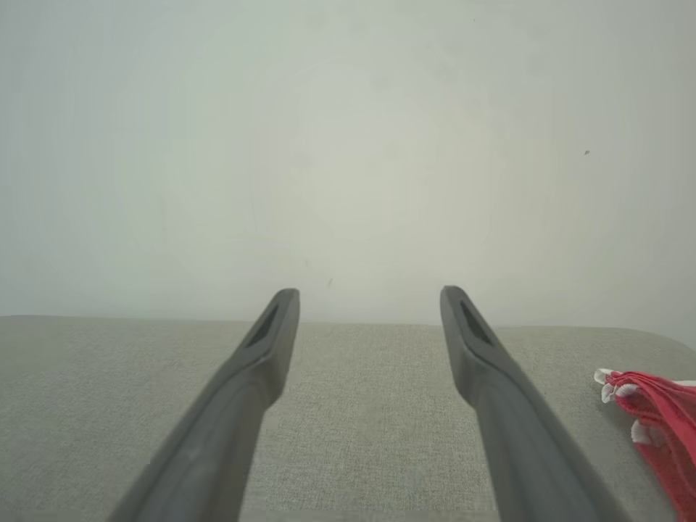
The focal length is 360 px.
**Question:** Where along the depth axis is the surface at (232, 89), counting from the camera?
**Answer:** Maybe 0.55 metres.

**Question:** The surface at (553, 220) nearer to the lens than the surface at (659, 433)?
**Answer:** no

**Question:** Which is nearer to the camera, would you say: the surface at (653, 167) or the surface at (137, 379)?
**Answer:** Pretty sure it's the surface at (137, 379).

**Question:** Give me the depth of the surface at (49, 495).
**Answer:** Somewhere near 0.24 metres.

